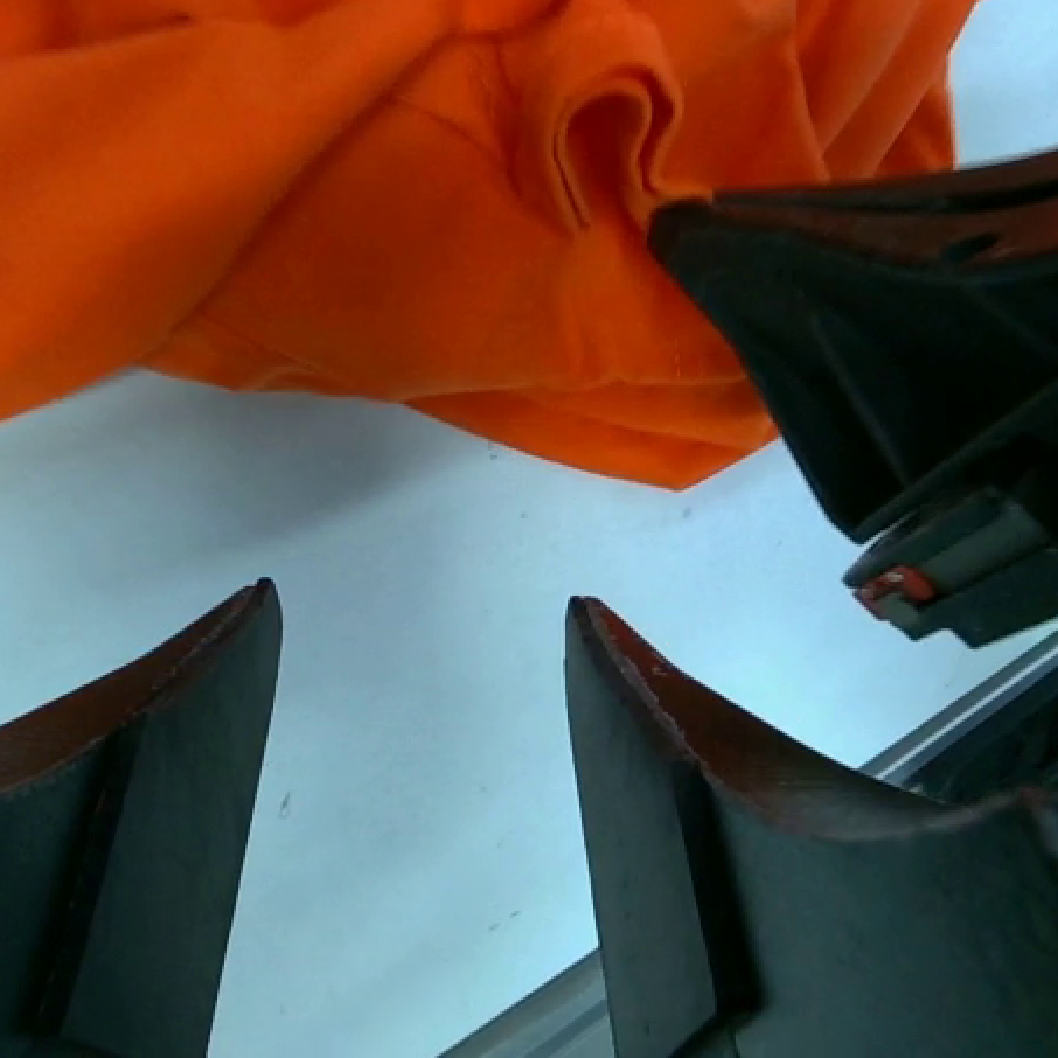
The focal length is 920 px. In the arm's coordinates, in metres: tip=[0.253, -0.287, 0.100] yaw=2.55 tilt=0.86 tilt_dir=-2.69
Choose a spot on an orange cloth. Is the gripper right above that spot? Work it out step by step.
Orange cloth: at (328, 164)
Going straight down, the gripper lands at: (260, 525)
Offset right in the picture ~ 0.005 m
Offset up in the picture ~ 0.078 m
Picture right, in the arm's axes = (cos(yaw), sin(yaw)) = (cos(2.55), sin(2.55)) = (-0.830, 0.558)
Picture up, in the arm's axes = (-sin(yaw), cos(yaw)) = (-0.558, -0.830)
Move = offset right * picture right + offset up * picture up = 0.005 * (-0.830, 0.558) + 0.078 * (-0.558, -0.830) = (-0.048, -0.062) m
Goal = tip + move = (0.253, -0.287) + (-0.048, -0.062) = (0.205, -0.349) m
Distance to move = sqrt((-0.048)**2 + (-0.062)**2) = 0.078 m
Lined up (within 0.02 m)? 0.078 >= 0.02, so no
